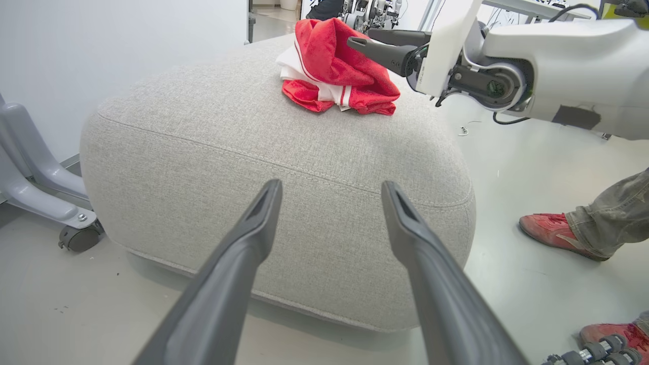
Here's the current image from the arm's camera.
Now determine: the grey seat at pixel <227, 142> or point <524, 212>, which is farther from the camera? point <524, 212>
Next: point <149, 319> or point <257, 180>, which is closer to the camera? point <257, 180>
Between point <546, 333> and the grey seat at pixel <227, 142>, what's the distance in cm? Round it. approx. 75 centimetres
What's the camera's distance to point <210, 109> in cm? Round it. approx. 31 centimetres
which of point <546, 333> and point <228, 169> does the camera see from farther away point <546, 333>
